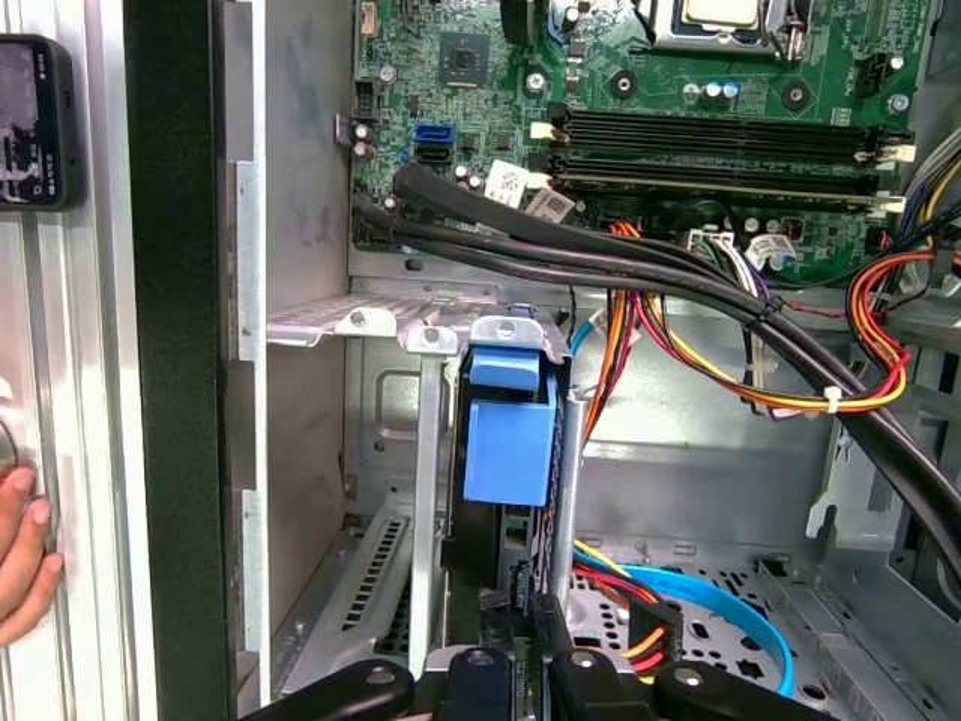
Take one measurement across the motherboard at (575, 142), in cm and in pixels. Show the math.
Real size ≈ 23.6 cm
Endpoints: (356, 142), (912, 142)
Size in the image = 912 - 356 = 556 px
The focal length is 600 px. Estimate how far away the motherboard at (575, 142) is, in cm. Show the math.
Depth = focal length * real size / size in the image = 600 * 23.6 / 556 = 25.5 cm
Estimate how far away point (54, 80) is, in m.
0.278
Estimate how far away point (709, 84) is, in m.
0.253
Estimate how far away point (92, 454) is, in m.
0.329
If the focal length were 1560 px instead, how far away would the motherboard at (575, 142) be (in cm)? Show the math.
Depth = focal length * real size / size in the image = 1560 * 23.6 / 556 = 66.2 cm
